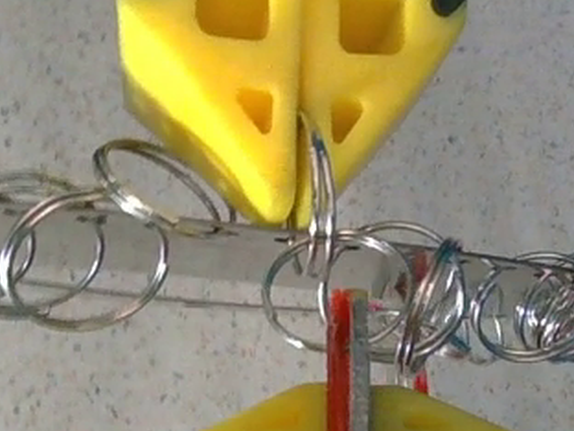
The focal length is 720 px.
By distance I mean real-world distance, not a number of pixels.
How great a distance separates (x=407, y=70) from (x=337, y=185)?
0.76 inches

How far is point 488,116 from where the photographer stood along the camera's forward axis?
439 mm

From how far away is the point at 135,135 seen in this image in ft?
1.248

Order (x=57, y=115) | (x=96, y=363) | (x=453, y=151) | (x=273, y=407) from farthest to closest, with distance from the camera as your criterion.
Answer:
(x=453, y=151) > (x=57, y=115) > (x=96, y=363) > (x=273, y=407)

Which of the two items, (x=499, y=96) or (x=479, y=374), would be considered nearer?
(x=479, y=374)

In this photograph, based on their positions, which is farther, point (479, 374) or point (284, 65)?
point (479, 374)

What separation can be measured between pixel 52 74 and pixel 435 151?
0.217 meters

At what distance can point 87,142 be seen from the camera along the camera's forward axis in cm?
37.3

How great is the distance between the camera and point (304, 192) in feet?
0.336

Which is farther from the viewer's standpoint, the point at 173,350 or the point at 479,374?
the point at 479,374

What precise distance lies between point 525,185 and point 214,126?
0.368 meters

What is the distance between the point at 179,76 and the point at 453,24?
4.0cm

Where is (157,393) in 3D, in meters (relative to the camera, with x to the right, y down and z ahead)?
(-0.060, 0.082, 0.350)

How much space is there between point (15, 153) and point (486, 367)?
27.0 cm

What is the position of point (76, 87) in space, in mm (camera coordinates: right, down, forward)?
(-109, -67, 379)

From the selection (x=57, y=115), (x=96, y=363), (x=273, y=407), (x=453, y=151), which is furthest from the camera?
(x=453, y=151)

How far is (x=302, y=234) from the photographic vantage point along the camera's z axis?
109mm

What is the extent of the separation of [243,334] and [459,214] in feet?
0.470

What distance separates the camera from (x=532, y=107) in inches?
17.70

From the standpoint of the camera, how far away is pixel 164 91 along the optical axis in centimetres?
10.3

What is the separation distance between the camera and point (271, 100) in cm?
9.9

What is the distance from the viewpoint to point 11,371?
33.8 cm

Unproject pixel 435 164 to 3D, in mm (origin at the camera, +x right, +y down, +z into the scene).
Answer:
(88, -30, 421)
